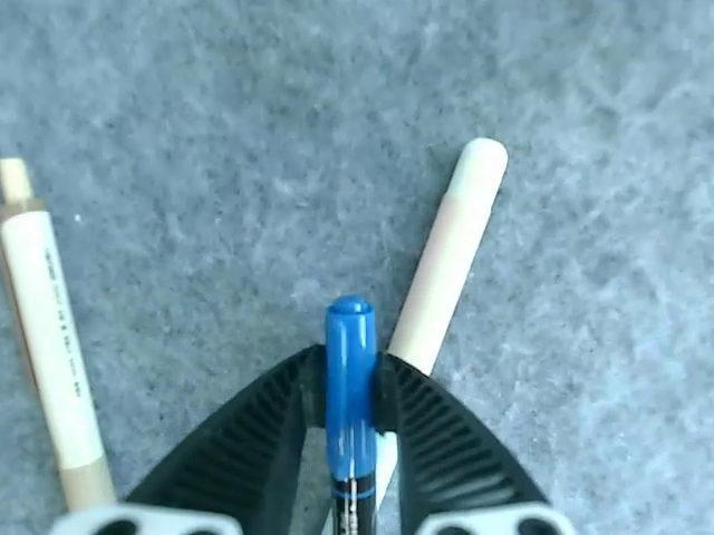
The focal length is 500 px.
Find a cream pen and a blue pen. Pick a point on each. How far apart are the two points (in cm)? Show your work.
Cream pen: pixel (446, 262), depth ≈ 12.5 cm
Blue pen: pixel (349, 334), depth ≈ 11.4 cm
Difference across the image ≈ 2.9 cm
Depth difference = 12.5 - 11.4 = 1.1 cm
Total distance = sqrt(difference across the image^2 + depth difference^2) = sqrt(2.9^2 + 1.1^2) = 3.1 cm
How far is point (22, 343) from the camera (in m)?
0.125
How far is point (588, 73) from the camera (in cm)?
12.6
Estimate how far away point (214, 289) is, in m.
0.130
